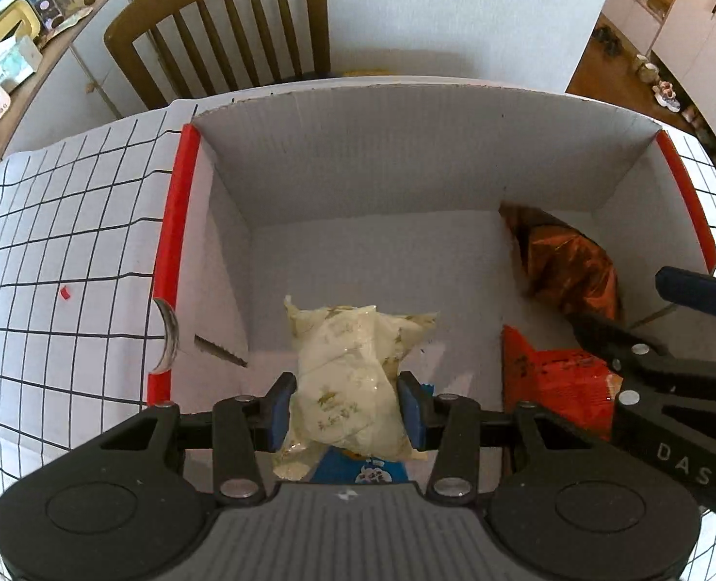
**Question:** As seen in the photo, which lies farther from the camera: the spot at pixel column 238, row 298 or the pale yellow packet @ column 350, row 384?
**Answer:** the spot at pixel column 238, row 298

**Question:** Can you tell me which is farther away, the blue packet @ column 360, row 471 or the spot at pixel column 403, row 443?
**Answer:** the blue packet @ column 360, row 471

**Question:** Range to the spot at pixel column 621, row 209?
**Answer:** 21.1 cm

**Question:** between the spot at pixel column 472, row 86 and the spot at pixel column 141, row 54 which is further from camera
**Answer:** the spot at pixel column 141, row 54

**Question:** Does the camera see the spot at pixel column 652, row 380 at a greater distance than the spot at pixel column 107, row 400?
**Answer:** no

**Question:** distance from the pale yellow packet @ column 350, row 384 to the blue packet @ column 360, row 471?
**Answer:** 6.3 cm

